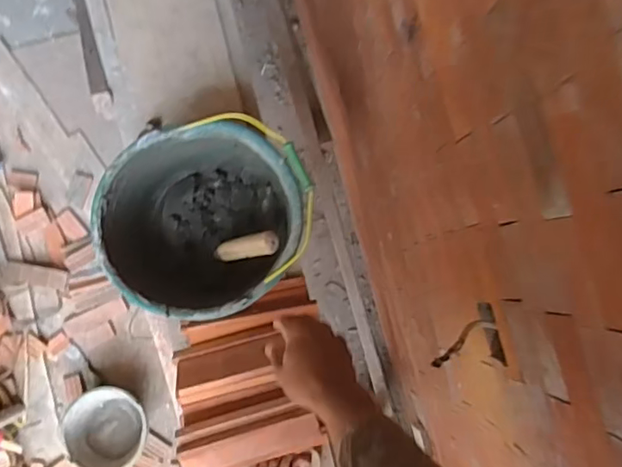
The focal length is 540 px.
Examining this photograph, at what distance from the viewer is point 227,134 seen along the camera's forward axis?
2.700ft

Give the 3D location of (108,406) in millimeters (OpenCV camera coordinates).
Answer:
(-713, 609, 1924)

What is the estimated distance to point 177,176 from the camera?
3.153ft

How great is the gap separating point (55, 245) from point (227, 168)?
1262mm

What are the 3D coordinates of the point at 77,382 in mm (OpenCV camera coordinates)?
(-831, 530, 1944)

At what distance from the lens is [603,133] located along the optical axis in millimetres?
453

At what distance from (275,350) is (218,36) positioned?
0.680 meters

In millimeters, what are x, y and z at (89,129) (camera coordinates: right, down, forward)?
(-812, -380, 1991)

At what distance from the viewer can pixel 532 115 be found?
561 mm

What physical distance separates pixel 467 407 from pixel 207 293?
580 millimetres

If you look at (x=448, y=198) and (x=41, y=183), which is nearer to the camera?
(x=448, y=198)

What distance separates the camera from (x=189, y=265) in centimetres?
96.3

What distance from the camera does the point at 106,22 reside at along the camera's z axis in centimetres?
104.9

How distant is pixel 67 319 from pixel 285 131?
1050 mm

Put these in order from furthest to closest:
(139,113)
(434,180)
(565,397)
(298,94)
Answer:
(298,94) > (139,113) > (434,180) > (565,397)

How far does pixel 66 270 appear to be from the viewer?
6.402 ft

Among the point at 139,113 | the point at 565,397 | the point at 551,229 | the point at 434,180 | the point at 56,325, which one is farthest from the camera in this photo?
the point at 56,325

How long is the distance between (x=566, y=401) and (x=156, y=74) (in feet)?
2.862

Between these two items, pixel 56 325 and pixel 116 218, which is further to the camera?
pixel 56 325

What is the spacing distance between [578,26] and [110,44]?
874 mm

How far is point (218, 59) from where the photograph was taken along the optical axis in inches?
41.16

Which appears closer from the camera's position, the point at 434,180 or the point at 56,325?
the point at 434,180

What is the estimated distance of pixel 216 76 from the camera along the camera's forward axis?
1.039 m
